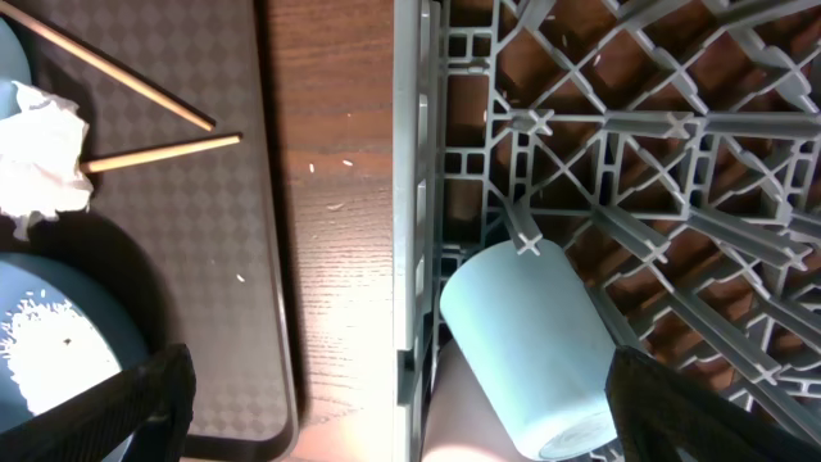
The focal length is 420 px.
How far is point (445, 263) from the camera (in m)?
0.273
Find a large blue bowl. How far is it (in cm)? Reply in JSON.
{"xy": [32, 273], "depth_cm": 29.4}
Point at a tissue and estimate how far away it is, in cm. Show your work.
Pixel: (46, 188)
Edges: (46, 93), (46, 218)
Span in pixels = 218 − 93 = 125 px
Actual span ≈ 9.0 cm
Distance from the camera = focal length × actual span ÷ span in pixels = 420 × 9.0 ÷ 125 = 30.2 cm
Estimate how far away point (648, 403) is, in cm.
7.9
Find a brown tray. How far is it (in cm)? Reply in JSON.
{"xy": [172, 241], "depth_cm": 31.3}
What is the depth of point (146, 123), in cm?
29.2
